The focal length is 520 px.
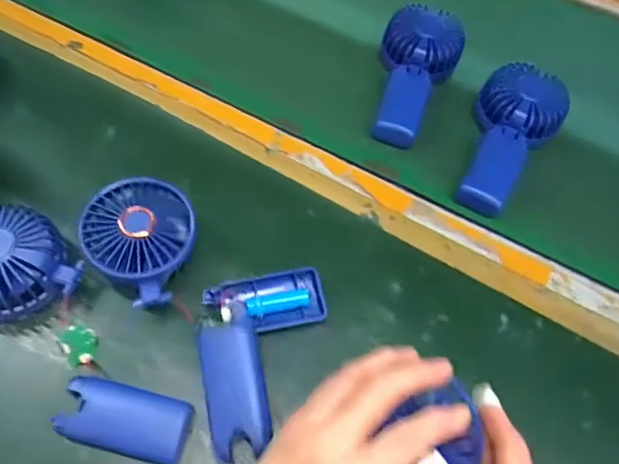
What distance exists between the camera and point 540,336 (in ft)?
1.424

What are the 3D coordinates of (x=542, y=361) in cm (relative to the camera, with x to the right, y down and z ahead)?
(18.8, 10.5, 42.5)

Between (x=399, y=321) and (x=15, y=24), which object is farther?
(x=15, y=24)

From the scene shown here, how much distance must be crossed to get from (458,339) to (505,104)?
252mm

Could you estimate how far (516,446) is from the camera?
0.294 metres

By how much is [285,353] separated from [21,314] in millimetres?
205

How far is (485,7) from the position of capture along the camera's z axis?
83.0cm

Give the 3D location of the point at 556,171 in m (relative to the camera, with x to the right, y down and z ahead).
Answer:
(0.437, -0.106, 0.936)

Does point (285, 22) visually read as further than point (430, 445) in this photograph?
Yes

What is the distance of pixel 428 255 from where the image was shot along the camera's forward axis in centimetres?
46.1

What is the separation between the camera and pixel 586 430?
15.72 inches

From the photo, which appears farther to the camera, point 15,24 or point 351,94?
point 351,94

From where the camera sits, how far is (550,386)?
0.418 meters

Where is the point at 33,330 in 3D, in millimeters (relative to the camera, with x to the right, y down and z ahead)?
(-220, 78, 410)

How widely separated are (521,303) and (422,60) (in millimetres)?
278

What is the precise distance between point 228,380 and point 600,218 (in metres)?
0.764

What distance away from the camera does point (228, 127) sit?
0.516m

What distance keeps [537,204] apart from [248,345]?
75.8cm

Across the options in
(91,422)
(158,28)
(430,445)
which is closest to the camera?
(430,445)

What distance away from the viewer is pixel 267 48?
0.711m

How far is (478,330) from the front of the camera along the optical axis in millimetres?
436

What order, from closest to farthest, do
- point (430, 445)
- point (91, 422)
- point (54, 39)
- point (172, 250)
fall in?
point (430, 445), point (91, 422), point (172, 250), point (54, 39)

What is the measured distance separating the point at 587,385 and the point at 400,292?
0.162 metres
